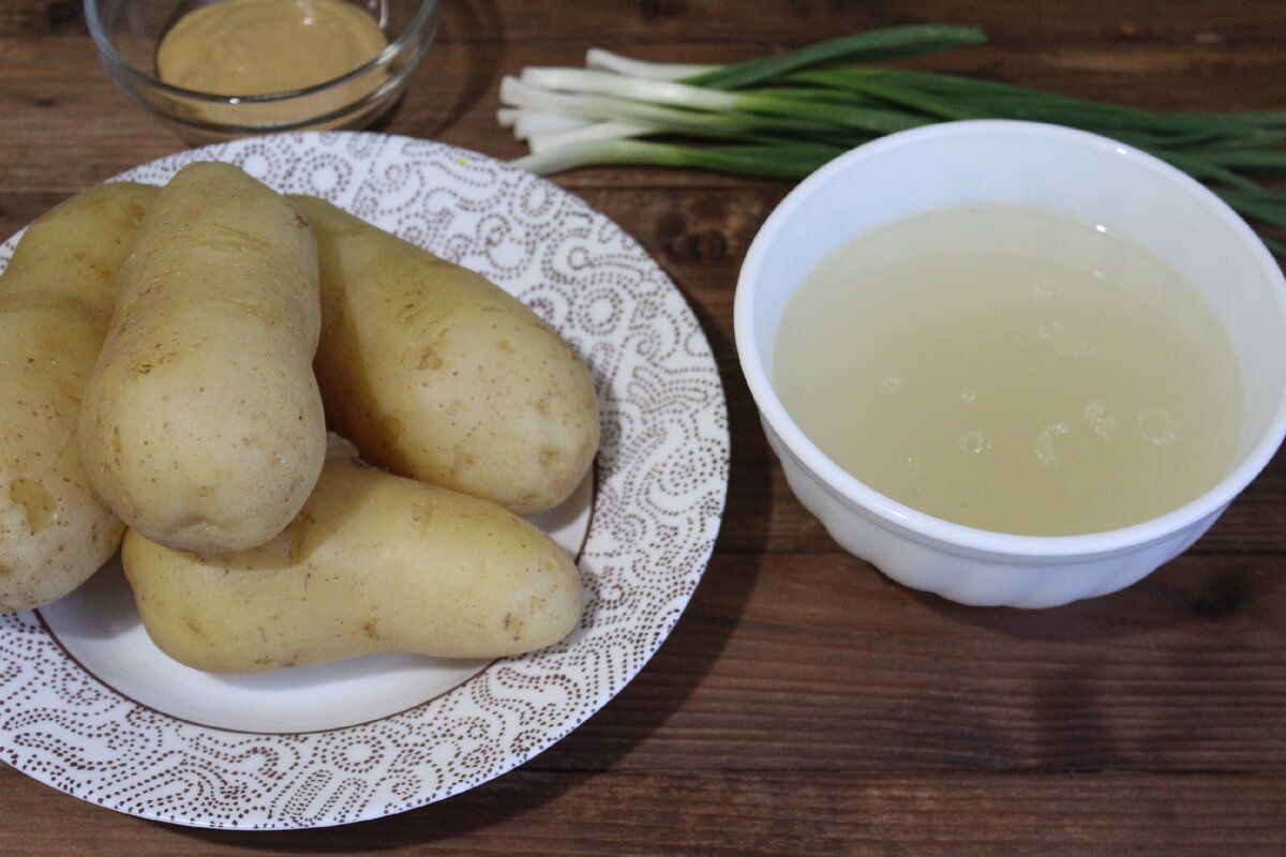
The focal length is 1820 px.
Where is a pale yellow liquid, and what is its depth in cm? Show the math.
Position in the image: (1012, 372)
Edges: (780, 329), (1240, 414)
Apparent span = √((1240 - 780)² + (414 - 329)²) = 468 px
Actual span ≈ 12.7 cm
Distance = focal length · actual span / apparent span = 1820 · 12.7 / 468 = 49.4 cm
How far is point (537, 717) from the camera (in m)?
0.47
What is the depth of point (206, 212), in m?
0.49
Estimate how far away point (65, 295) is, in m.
0.51
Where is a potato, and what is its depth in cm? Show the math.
Position in the image: (360, 580)
Edges: (136, 599), (572, 565)
Apparent span = √((572 - 136)² + (599 - 565)²) = 437 px
Actual span ≈ 11.6 cm
Distance = focal length · actual span / apparent span = 1820 · 11.6 / 437 = 48.3 cm
